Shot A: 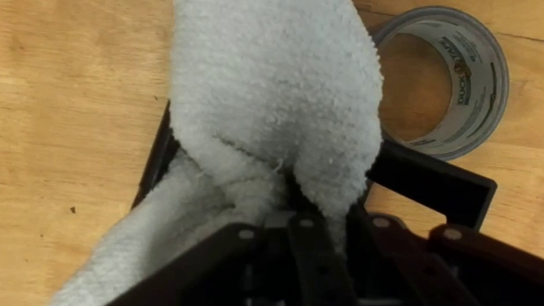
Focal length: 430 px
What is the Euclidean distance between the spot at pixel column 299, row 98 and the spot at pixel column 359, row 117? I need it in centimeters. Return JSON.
{"estimate_cm": 2.1}

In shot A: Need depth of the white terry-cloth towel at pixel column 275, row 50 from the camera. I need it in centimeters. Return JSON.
{"estimate_cm": 14.1}

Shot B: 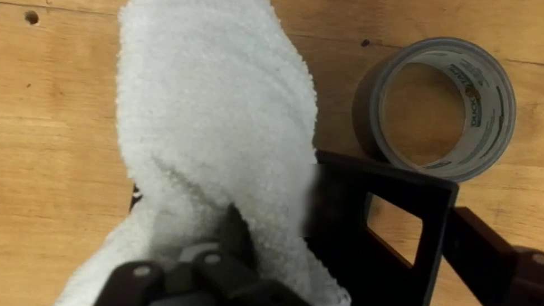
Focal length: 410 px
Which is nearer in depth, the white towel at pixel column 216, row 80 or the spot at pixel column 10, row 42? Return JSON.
{"estimate": "white towel at pixel column 216, row 80"}

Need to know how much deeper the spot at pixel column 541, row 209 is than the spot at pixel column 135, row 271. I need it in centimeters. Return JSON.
{"estimate_cm": 20.5}

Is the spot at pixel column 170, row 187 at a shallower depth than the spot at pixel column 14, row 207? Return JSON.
{"estimate": true}

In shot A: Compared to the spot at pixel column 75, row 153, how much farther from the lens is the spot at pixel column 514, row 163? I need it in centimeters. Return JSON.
{"estimate_cm": 4.4}

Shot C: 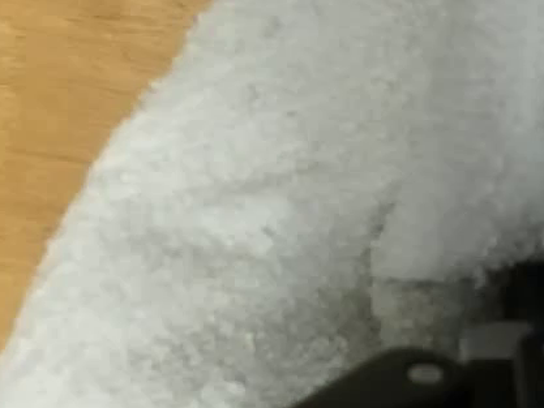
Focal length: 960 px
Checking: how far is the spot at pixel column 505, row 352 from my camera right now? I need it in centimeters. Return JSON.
{"estimate_cm": 13.2}

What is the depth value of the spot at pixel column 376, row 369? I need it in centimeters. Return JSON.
{"estimate_cm": 12.0}

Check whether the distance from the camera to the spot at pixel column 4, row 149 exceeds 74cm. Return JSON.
{"estimate": false}

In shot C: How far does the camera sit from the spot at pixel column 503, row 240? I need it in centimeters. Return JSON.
{"estimate_cm": 14.9}

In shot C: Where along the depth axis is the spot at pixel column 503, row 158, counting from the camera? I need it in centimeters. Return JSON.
{"estimate_cm": 14.6}

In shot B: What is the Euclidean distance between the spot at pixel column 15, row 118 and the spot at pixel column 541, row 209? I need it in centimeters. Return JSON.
{"estimate_cm": 39.4}

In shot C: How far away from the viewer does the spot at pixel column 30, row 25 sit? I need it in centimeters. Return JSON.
{"estimate_cm": 31.8}

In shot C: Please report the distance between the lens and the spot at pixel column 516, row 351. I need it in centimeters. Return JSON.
{"estimate_cm": 12.5}

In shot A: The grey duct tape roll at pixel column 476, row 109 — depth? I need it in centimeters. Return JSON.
{"estimate_cm": 28.1}

